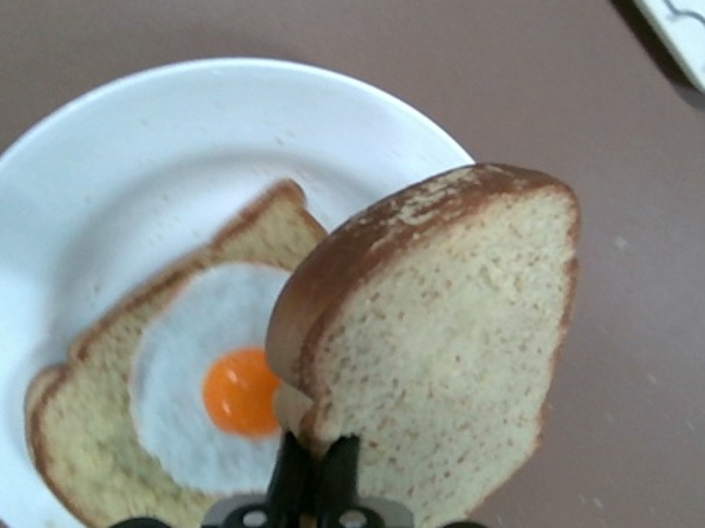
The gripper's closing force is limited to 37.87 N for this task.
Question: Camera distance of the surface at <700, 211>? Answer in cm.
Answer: 29.7 cm

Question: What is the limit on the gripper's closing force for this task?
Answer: The closing force is limited to 37.87 N.

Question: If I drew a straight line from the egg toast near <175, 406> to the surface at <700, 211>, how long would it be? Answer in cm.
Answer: 25.3 cm

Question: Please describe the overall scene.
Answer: A white plate on a brownish surface holds a slice of bread topped with a fried egg. A black gripper is holding a second slice of bread at an angle beside the egg. Part of a pale object is visible in the upper right corner.

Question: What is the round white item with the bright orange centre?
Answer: It is a fried egg.

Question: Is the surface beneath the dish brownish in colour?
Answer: Yes, the surface is brownish.

